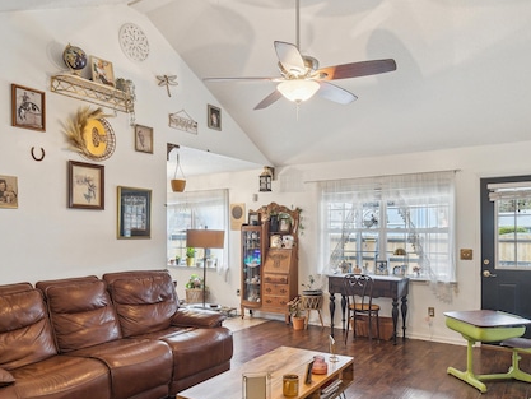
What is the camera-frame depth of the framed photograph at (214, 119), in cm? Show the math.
Edges: (214, 105), (214, 130)
True span parallel to the image plane ≈ 31.3 cm
Span in the image = 130 - 105 = 25 px
Focal length ≈ 420 px
Distance from the camera = focal length × true span / span in the image = 420 × 31.3 / 25 = 525.8 cm
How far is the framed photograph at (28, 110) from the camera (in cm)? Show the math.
Edges: (28, 87), (28, 129)
True span parallel to the image plane ≈ 34.0 cm
Span in the image = 129 - 87 = 42 px
Distance from the camera = focal length × true span / span in the image = 420 × 34.0 / 42 = 340.0 cm
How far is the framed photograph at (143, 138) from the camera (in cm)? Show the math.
Edges: (143, 125), (143, 153)
True span parallel to the image plane ≈ 29.1 cm
Span in the image = 153 - 125 = 28 px
Distance from the camera = focal length × true span / span in the image = 420 × 29.1 / 28 = 436.5 cm
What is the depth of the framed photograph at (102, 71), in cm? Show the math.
Edges: (90, 56), (114, 86)
True span parallel to the image plane ≈ 35.7 cm
Span in the image = √((114 - 90)² + (86 - 56)²) = 38 px
Distance from the camera = focal length × true span / span in the image = 420 × 35.7 / 38 = 394.6 cm
